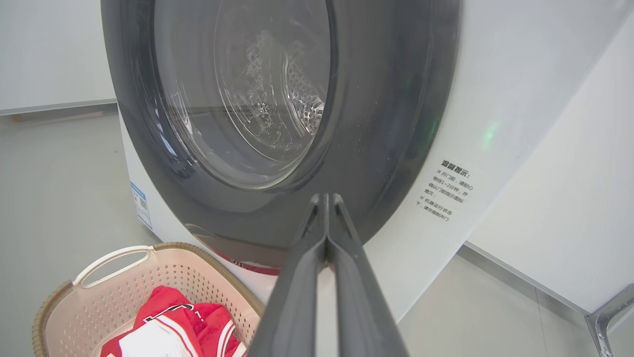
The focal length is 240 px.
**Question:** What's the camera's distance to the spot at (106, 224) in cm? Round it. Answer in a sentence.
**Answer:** The spot at (106, 224) sits about 54 centimeters away.

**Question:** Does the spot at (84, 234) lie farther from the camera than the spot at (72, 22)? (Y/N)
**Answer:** N

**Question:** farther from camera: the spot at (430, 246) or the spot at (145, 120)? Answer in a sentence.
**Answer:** The spot at (145, 120) sits farther back.

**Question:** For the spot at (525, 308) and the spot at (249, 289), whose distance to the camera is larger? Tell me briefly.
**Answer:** The spot at (525, 308), by depth.

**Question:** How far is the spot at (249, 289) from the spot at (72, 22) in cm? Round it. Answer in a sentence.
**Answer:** The distance is about 101 centimeters.

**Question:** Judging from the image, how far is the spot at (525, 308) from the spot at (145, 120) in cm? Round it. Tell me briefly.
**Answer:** Somewhere around 105 centimeters.

